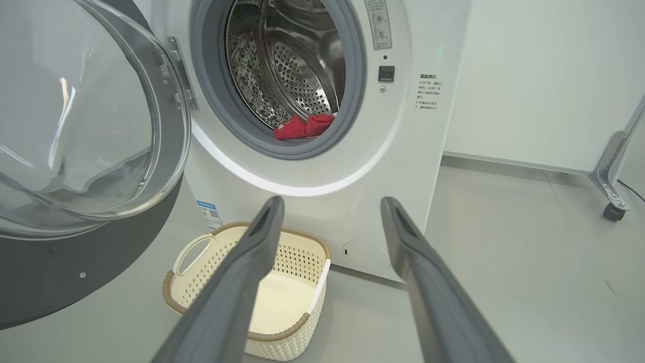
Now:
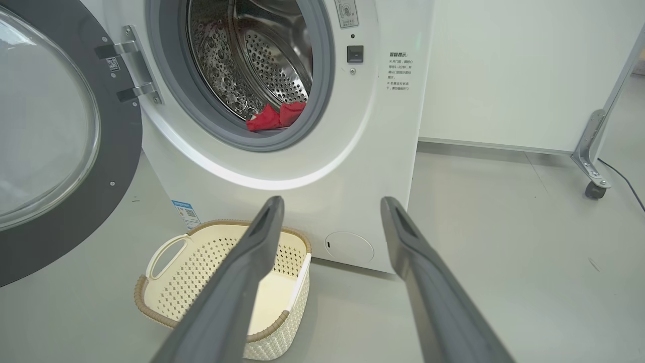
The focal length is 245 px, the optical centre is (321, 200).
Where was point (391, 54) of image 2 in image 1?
[421, 76]
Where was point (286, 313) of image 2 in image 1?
[307, 316]
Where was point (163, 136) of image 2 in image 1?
[195, 139]
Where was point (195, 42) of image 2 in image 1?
[229, 52]
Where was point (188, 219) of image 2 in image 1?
[211, 219]
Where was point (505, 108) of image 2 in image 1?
[525, 126]
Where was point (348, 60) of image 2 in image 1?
[379, 79]
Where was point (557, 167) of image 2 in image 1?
[575, 187]
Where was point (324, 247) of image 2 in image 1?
[342, 255]
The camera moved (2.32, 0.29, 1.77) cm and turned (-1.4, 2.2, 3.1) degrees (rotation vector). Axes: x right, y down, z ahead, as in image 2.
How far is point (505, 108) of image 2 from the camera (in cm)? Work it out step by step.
Match in image 1: (525, 126)
Lens distortion: too large to triangulate
Estimated depth ≈ 76.0 cm
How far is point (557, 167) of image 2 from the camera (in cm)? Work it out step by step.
Match in image 1: (575, 187)
Lens distortion: too large to triangulate
Estimated depth ≈ 82.0 cm
